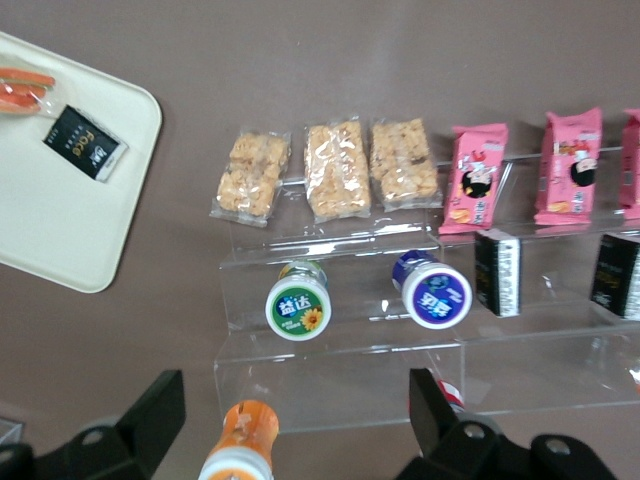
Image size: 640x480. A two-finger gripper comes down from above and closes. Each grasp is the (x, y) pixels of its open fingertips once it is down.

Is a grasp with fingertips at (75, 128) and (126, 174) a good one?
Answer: No

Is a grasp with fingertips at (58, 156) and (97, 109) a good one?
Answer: Yes

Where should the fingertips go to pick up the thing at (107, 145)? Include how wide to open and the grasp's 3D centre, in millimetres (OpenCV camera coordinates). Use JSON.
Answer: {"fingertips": [[74, 169], [108, 119]], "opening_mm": 75, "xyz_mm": [-280, -116, 460]}

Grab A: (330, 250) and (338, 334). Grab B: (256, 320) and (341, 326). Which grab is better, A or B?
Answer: B

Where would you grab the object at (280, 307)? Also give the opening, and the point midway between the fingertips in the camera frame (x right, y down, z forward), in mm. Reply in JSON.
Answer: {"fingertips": [[259, 290], [341, 307]], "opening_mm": 77, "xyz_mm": [-22, 54, 358]}

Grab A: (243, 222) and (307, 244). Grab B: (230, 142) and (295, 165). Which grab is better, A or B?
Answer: B

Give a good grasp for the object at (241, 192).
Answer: [[222, 160], [281, 211]]

